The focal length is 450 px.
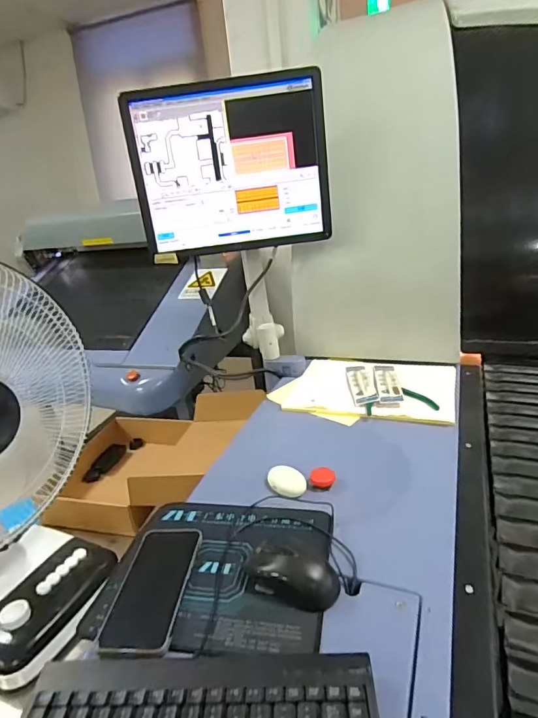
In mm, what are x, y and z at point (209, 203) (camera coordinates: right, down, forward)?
(-121, -314, 911)

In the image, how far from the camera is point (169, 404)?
1.678 m

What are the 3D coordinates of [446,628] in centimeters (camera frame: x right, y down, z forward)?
(17.2, 26.1, 43.6)

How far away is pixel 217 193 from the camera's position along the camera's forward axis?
904 mm

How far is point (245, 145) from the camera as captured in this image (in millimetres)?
876

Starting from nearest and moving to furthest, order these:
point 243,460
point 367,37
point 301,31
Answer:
point 243,460, point 367,37, point 301,31

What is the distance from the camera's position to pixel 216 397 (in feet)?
4.439

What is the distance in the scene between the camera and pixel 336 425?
0.814 metres

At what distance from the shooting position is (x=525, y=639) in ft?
1.392

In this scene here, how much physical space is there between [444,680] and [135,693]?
0.877 feet

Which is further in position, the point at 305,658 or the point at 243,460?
the point at 243,460

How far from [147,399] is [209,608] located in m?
1.228

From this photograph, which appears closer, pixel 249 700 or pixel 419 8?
pixel 249 700

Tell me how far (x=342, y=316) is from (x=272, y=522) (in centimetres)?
63.8

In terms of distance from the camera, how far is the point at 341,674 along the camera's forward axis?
14.95 inches

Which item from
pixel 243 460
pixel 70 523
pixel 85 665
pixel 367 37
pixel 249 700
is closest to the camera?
pixel 249 700

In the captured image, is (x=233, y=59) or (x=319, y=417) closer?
(x=319, y=417)

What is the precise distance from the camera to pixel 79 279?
2433 millimetres

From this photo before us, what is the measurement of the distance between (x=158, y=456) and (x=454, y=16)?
1365 millimetres

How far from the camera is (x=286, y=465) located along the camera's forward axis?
2.378 feet

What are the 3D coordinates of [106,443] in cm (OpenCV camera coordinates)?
(-48.7, 25.1, 134.8)

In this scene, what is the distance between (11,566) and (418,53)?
142.6 centimetres

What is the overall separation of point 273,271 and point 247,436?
0.467 m
